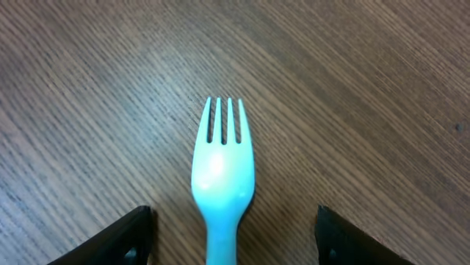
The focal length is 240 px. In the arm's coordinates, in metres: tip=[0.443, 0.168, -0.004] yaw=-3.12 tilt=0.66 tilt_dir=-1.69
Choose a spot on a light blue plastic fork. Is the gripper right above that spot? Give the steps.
Light blue plastic fork: at (222, 171)
Going straight down, the gripper lands at: (233, 217)
Offset right in the image ≈ -0.005 m
Offset up in the image ≈ 0.019 m
Image right, in the arm's axes = (cos(yaw), sin(yaw)) = (cos(-3.12), sin(-3.12)) = (-1.000, -0.022)
Image up, in the arm's axes = (-sin(yaw), cos(yaw)) = (0.022, -1.000)
Move = offset right × image right + offset up × image up = -0.005 × (-1.000, -0.022) + 0.019 × (0.022, -1.000) = (0.005, -0.019) m
Target = tip + move = (0.443, 0.168) + (0.005, -0.019) = (0.448, 0.149) m
Length of the move = √(0.005² + (-0.019)²) = 0.01965 m
Lined up (within 0.02 m)? 0.01965 < 0.02, so yes
